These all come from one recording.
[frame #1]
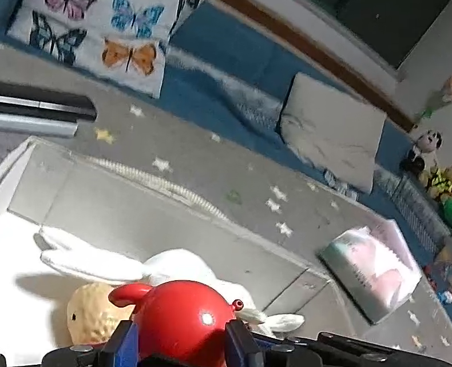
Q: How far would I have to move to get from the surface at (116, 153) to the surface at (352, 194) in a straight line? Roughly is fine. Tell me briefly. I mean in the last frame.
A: About 6 feet apart.
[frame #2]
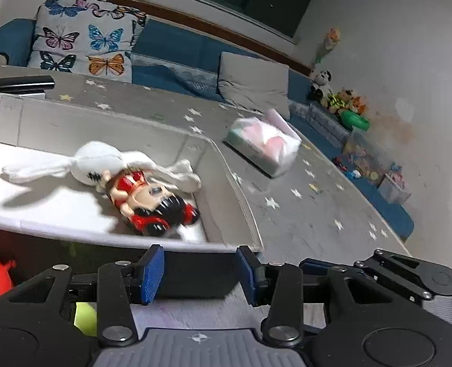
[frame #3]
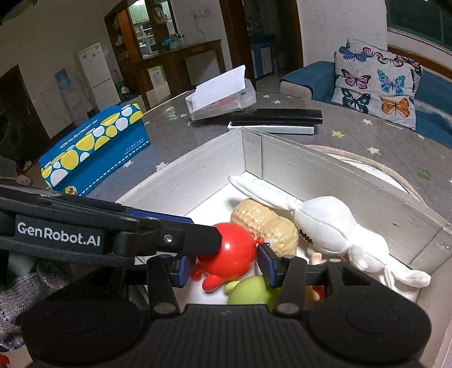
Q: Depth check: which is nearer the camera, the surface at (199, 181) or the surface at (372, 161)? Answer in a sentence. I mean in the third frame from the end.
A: Pretty sure it's the surface at (199, 181).
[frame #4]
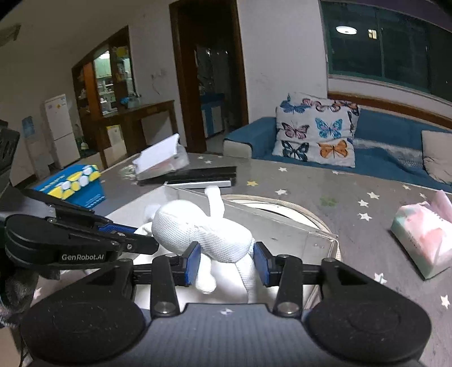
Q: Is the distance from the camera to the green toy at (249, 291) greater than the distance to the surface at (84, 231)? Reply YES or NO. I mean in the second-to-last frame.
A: YES.
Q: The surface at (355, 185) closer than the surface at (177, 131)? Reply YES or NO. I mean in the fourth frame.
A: YES.
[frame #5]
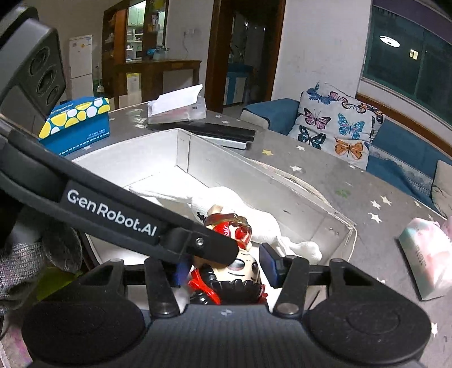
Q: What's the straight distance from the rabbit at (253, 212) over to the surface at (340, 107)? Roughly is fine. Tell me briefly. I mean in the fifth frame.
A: approx 5 feet
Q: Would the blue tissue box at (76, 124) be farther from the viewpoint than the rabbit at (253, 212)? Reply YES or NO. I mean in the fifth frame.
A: YES.
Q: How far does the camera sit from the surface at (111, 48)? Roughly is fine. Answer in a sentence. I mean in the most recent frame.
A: Its depth is about 10 feet.
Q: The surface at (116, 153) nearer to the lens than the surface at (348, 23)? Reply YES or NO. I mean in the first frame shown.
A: YES.
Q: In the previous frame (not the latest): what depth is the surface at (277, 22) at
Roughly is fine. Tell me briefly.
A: 5 feet or so.
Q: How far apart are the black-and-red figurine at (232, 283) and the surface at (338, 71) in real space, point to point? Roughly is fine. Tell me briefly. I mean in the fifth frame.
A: 7 feet or so.
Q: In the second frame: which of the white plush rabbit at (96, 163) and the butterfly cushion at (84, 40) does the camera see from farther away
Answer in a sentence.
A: The butterfly cushion is the farther one.
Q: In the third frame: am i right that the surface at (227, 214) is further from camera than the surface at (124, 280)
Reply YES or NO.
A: YES.
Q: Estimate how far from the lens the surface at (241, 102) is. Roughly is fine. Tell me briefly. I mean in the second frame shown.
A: 7 feet or so.
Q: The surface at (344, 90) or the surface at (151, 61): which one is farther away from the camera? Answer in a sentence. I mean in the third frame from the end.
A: The surface at (151, 61) is deeper.
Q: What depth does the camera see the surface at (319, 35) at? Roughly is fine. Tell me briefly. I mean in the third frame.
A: Somewhere near 4 feet.
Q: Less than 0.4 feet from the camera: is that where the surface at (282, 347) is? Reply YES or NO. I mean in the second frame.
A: YES.
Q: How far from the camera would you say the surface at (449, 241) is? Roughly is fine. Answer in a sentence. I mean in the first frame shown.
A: The camera is 7 feet from the surface at (449, 241).
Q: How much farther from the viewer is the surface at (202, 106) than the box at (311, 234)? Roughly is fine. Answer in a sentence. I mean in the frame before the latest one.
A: That's about 9 feet.
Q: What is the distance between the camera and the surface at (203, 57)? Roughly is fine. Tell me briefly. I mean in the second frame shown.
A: 6 feet.
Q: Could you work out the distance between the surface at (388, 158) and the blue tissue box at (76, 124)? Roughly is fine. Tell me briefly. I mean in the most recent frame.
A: 6 feet or so.
